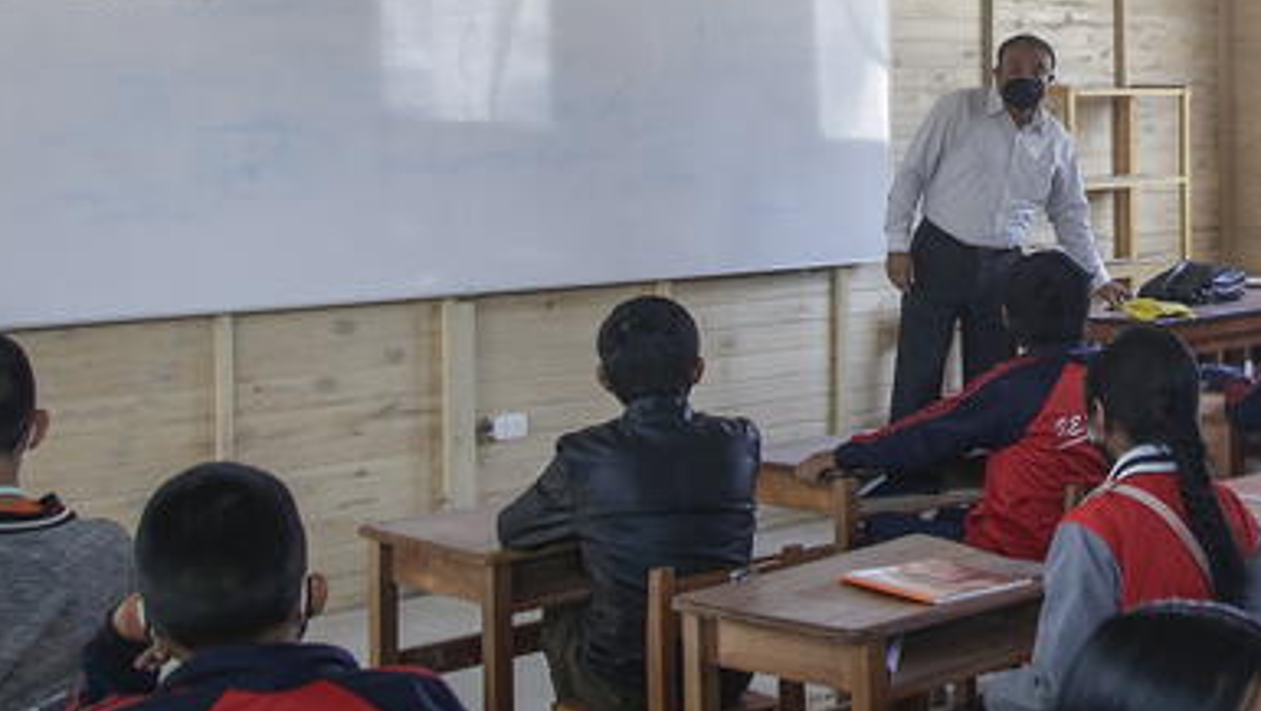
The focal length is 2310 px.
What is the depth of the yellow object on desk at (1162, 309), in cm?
796.7
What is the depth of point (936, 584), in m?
3.859
